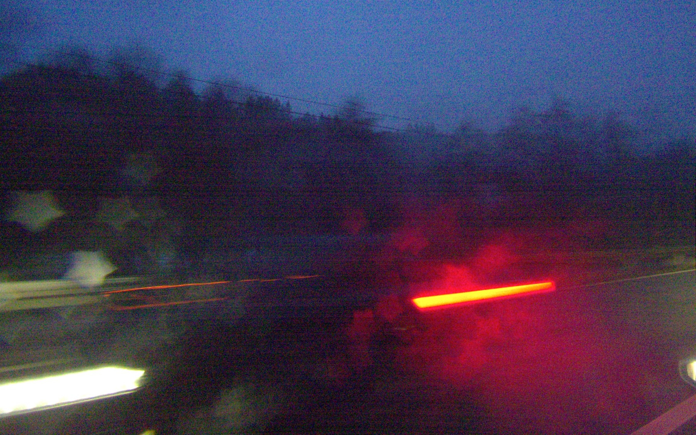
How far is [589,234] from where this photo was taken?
45.7m

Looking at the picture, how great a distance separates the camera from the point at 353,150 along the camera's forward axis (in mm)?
27771

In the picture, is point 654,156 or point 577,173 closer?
point 654,156

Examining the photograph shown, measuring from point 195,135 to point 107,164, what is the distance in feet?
41.8

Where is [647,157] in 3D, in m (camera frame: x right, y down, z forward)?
(20.41, -4.16, 24.57)

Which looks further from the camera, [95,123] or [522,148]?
[522,148]

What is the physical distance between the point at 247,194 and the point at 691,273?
32.8m

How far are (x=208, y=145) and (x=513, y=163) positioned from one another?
1182 inches

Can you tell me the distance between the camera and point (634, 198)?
48987 mm

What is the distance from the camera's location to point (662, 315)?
5.64 metres

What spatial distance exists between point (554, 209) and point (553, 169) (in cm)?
428

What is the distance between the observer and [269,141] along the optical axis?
33.5m

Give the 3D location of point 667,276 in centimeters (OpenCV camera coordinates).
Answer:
(839, 144, 944)

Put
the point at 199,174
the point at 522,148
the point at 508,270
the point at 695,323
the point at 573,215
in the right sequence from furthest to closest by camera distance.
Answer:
the point at 573,215 > the point at 522,148 > the point at 199,174 > the point at 695,323 > the point at 508,270

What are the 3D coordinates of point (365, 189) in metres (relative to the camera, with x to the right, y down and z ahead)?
(1.17, -2.26, 27.14)

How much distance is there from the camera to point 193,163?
32.1m

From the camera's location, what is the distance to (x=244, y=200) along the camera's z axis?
3557 cm

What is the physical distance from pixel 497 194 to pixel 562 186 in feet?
28.3

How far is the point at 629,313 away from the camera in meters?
5.69

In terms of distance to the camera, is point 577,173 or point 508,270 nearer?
point 508,270

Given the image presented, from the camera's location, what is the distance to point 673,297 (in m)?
7.18

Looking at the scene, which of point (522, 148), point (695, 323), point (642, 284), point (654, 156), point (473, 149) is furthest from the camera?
point (473, 149)

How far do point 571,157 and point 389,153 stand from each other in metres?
19.7
